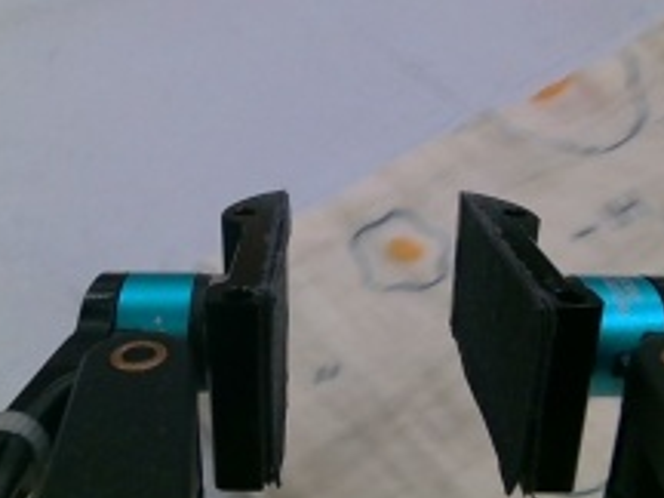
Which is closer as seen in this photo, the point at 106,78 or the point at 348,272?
the point at 348,272

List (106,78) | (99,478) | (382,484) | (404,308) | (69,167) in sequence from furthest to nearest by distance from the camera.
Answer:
(106,78)
(69,167)
(404,308)
(382,484)
(99,478)

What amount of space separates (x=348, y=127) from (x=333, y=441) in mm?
112

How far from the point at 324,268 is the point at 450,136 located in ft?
0.244

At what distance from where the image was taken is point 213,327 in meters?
0.074

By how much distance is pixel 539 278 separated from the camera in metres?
0.080

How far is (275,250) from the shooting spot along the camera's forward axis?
8.5cm

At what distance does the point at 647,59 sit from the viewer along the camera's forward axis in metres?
0.274

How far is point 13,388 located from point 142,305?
0.303 feet

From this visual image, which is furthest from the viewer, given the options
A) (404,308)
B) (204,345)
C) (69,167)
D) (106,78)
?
(106,78)

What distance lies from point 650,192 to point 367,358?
0.117m

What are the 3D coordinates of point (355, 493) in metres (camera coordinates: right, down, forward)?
(0.005, 0.053, 0.147)

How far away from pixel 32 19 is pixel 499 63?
0.183 m

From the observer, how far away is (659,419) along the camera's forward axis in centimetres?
6.5

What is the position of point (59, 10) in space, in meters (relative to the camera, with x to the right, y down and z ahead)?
(-0.109, -0.095, 0.257)

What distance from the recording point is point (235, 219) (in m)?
0.094

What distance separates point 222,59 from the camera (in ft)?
0.804

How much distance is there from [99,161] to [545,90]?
0.163m

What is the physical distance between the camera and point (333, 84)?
9.53 inches

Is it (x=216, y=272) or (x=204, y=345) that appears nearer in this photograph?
(x=204, y=345)

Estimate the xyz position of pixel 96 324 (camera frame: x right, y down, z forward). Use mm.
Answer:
(-28, 9, 80)

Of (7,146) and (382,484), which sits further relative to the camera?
(7,146)

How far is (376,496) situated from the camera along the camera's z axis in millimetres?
147
